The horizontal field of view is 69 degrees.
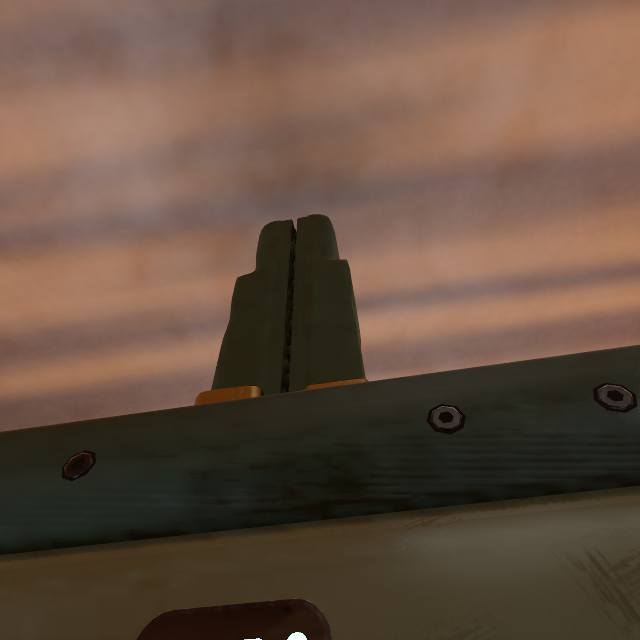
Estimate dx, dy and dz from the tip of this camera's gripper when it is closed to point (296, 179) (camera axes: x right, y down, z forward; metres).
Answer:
(-0.002, -0.026, 0.016)

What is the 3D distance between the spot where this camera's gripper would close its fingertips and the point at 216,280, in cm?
5.4

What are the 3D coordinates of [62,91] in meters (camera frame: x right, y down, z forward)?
(-0.081, -0.072, 0.146)

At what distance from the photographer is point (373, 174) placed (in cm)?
16.7

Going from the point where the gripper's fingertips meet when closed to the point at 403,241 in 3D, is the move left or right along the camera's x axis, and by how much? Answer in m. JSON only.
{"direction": "right", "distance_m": 0.039}

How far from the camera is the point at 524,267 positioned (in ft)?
0.638

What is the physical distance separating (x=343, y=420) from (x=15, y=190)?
0.526ft

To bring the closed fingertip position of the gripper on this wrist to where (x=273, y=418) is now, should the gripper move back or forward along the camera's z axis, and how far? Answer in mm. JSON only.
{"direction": "back", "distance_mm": 86}

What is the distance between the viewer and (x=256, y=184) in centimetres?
16.7

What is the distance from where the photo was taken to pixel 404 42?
0.143m

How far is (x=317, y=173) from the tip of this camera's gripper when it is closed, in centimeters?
3.2

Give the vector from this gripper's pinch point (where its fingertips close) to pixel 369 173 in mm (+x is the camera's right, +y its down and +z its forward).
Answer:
(24, -28, 16)

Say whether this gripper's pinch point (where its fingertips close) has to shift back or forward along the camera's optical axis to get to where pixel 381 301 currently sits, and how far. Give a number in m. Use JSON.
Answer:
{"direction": "forward", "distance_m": 0.050}

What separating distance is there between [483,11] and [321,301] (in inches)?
4.19

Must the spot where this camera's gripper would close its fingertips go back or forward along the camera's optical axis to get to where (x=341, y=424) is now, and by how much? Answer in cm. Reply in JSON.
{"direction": "back", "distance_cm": 8.9}

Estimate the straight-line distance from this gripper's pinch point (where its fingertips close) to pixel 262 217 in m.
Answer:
0.032

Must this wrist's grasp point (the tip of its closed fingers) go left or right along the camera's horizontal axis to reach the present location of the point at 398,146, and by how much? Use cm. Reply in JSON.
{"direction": "right", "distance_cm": 3.3}

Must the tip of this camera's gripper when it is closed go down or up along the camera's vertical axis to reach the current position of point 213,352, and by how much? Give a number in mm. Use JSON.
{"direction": "down", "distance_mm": 39}

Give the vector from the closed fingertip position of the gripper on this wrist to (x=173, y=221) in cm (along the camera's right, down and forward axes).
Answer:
(-4.8, -1.3, 2.3)

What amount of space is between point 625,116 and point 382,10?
92 mm
